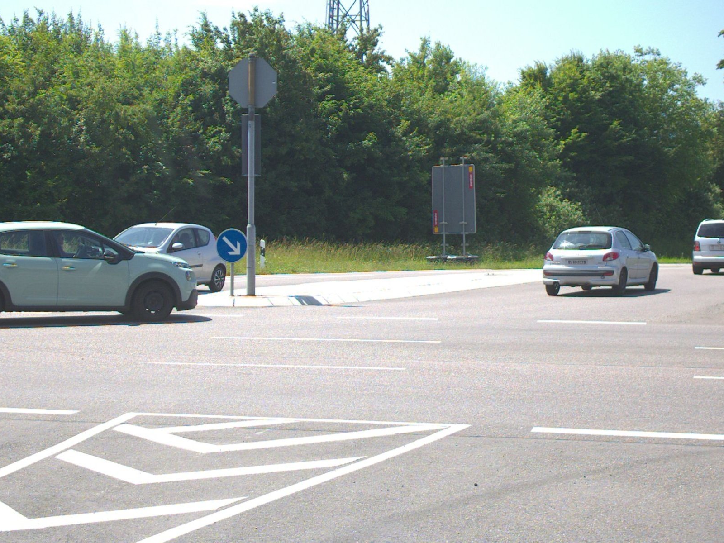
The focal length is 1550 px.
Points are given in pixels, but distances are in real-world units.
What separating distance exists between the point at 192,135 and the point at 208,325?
37439mm

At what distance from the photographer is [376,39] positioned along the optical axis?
72972 mm

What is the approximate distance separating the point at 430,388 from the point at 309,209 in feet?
157

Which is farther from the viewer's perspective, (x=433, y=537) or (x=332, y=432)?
(x=332, y=432)

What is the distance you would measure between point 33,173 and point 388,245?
44.1 feet

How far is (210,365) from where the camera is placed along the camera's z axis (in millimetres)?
17049

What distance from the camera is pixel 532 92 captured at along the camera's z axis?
74382 mm

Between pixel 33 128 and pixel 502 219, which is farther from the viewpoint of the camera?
pixel 502 219

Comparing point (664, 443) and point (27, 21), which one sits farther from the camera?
point (27, 21)

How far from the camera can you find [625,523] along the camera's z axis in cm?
840

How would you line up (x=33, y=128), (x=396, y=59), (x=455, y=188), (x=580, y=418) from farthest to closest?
(x=396, y=59), (x=455, y=188), (x=33, y=128), (x=580, y=418)

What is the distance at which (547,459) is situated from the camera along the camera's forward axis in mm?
10770

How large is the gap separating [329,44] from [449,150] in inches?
405

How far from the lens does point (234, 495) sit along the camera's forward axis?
9096 mm

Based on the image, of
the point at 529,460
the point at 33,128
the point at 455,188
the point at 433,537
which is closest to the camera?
the point at 433,537

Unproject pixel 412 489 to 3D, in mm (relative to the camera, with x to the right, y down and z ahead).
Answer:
(308, 1324, 9486)

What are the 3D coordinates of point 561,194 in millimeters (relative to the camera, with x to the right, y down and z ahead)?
(10256, -3921, 79922)

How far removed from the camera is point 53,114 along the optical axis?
190ft

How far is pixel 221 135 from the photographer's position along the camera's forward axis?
61826 millimetres

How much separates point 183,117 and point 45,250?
37.4 m

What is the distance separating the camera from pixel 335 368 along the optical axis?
16.8 metres

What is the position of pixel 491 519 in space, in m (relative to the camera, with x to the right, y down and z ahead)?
(0.70, 1.34, 8.44)

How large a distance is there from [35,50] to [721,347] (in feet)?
164
